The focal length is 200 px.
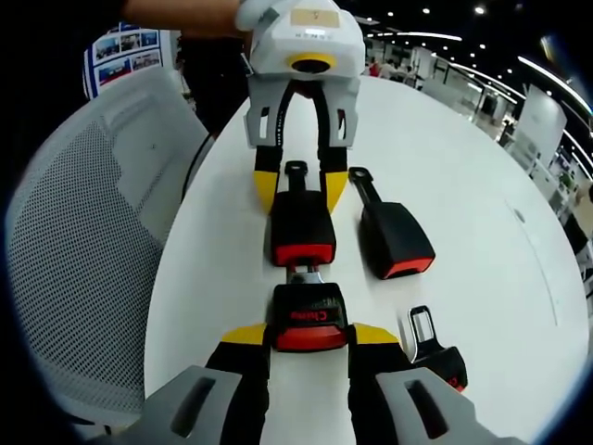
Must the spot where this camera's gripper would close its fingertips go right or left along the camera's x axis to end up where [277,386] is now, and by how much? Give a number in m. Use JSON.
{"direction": "left", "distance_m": 0.022}

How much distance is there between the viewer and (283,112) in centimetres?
14.8

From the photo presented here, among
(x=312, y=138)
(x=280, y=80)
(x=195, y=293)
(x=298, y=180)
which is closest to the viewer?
(x=280, y=80)

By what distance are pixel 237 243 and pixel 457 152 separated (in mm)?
520

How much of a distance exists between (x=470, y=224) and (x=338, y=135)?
22.4cm

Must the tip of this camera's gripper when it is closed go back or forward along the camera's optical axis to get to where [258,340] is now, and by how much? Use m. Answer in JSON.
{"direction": "back", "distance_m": 0.041}

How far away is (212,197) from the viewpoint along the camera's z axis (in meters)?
0.224

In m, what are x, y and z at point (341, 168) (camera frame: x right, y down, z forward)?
(0.036, -0.057, 0.175)

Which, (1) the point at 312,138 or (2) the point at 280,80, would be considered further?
(1) the point at 312,138

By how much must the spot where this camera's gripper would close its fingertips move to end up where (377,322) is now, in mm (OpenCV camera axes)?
(56, 13, 13)

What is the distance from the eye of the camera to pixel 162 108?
0.221 m

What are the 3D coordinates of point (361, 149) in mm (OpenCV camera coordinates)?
(98, -133, 300)

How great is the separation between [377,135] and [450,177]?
6.50 inches

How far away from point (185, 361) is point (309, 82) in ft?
0.852

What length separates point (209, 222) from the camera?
199 mm

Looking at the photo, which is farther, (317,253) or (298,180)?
(298,180)

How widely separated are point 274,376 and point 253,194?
191 mm

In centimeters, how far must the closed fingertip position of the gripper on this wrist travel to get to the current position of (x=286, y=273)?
4.7

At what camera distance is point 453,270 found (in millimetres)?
165

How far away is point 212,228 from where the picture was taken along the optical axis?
0.194m

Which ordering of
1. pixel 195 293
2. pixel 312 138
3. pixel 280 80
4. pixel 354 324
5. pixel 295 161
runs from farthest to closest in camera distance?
pixel 312 138, pixel 295 161, pixel 195 293, pixel 280 80, pixel 354 324

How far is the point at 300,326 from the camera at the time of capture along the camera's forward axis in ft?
0.348

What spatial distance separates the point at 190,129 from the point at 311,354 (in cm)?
37.8

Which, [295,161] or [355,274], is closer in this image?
[355,274]

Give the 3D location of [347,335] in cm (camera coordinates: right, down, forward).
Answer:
(2.7, 6.4, 10.5)

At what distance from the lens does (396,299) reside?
15.0cm

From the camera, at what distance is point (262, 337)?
0.088 meters
